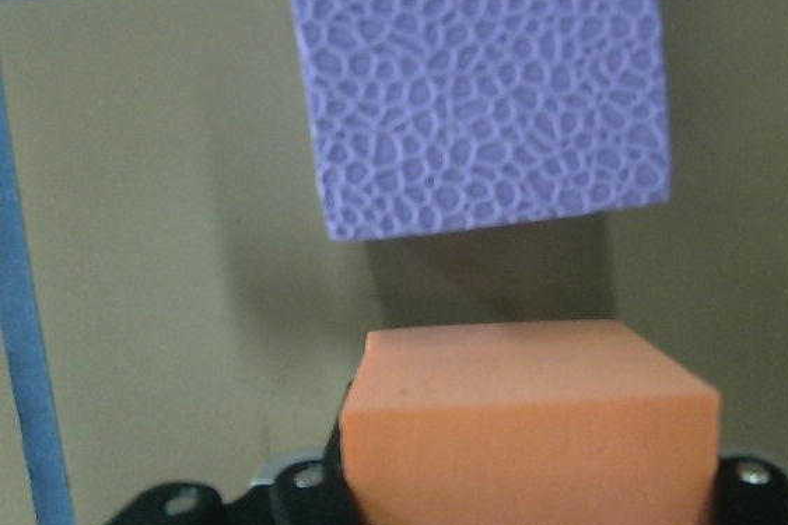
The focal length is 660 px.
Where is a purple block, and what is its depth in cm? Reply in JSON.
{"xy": [475, 72], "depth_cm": 10.4}
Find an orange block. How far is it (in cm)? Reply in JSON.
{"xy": [525, 434], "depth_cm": 10.6}
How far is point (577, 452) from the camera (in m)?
0.107
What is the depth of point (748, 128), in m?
0.174
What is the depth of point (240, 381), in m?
0.176
